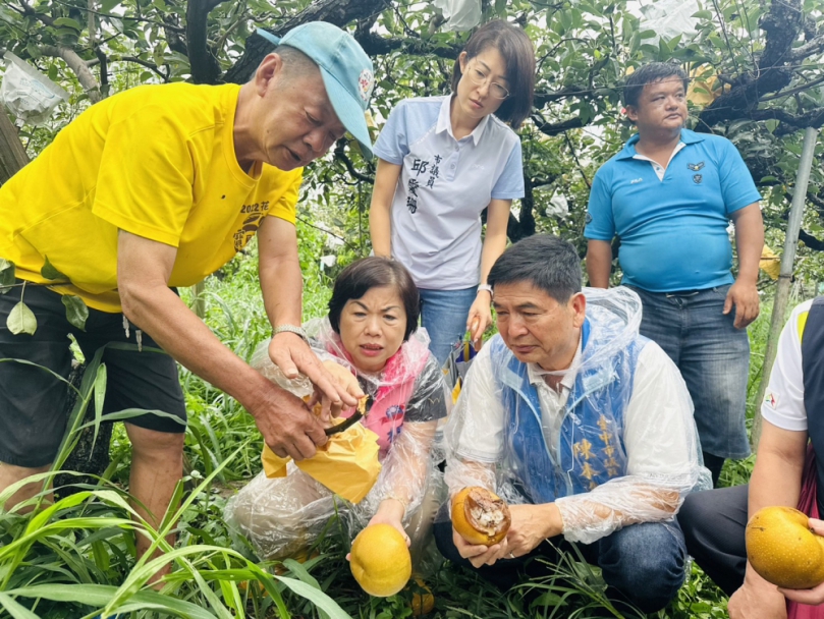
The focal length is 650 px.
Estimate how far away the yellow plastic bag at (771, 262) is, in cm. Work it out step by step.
Edge pixels: (764, 243), (776, 279)
Actual size ≈ 25.4 cm
Size in the image = √((776 - 764)² + (279 - 243)²) = 38 px
Distance = focal length × actual size / size in the image = 650 × 25.4 / 38 = 434.5 cm
